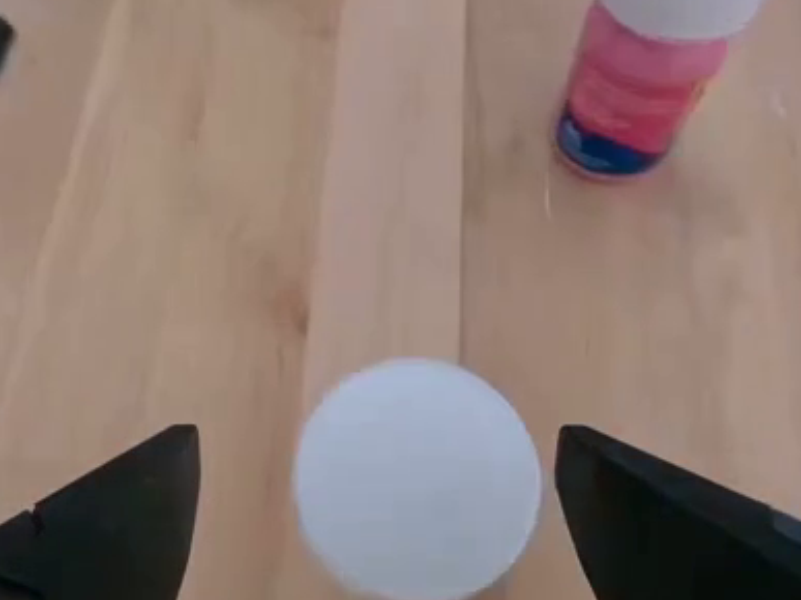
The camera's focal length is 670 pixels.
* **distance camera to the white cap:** 5 inches
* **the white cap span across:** 2 inches
